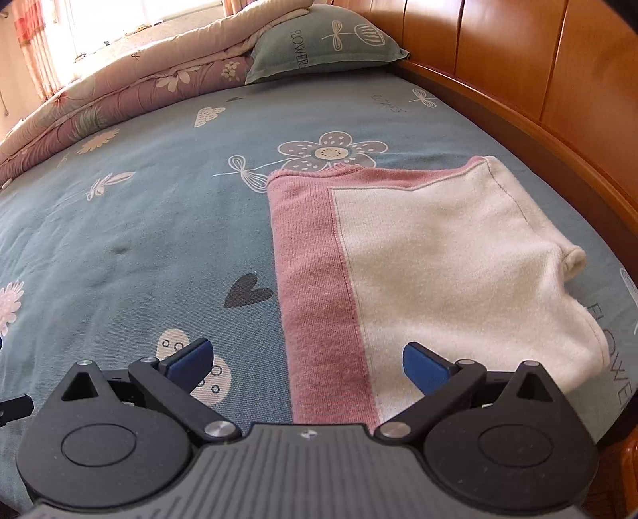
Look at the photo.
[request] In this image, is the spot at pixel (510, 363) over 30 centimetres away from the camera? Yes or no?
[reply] no
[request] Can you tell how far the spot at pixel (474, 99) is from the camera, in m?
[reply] 0.434 metres
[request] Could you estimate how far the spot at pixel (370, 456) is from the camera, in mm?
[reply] 49 millimetres
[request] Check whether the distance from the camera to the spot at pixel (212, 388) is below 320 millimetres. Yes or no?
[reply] yes
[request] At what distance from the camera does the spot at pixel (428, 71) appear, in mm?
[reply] 543 millimetres
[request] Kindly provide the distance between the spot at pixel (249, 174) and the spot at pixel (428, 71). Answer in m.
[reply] 0.525 metres
